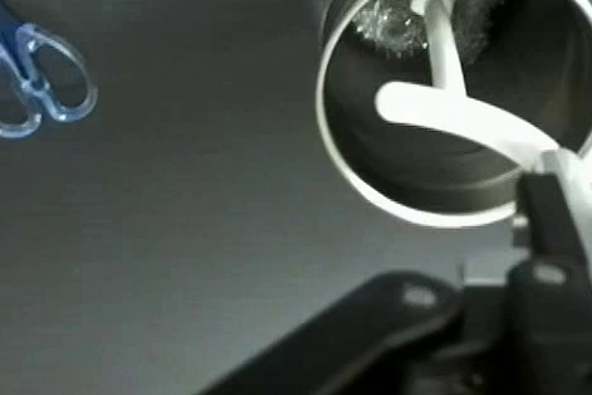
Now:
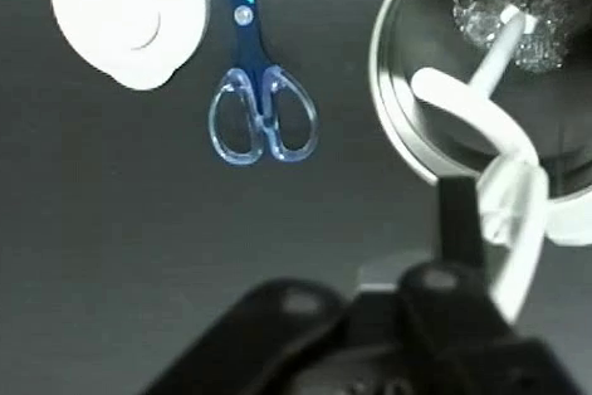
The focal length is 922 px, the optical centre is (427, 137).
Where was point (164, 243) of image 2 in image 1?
out of view
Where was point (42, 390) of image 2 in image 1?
out of view
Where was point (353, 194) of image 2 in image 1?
[153, 137]
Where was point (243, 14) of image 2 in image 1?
out of view
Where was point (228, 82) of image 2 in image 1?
out of view
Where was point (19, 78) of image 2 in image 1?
out of view
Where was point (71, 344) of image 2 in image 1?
out of view
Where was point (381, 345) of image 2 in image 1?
on the gripper
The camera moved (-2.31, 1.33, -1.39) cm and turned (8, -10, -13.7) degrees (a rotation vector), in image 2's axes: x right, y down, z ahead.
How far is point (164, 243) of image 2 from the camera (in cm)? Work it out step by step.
In image 1: out of view, so can't triangulate
Estimated depth ≈ 56.0 cm
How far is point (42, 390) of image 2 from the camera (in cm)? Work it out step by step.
In image 1: out of view, so can't triangulate
Estimated depth ≈ 61.1 cm
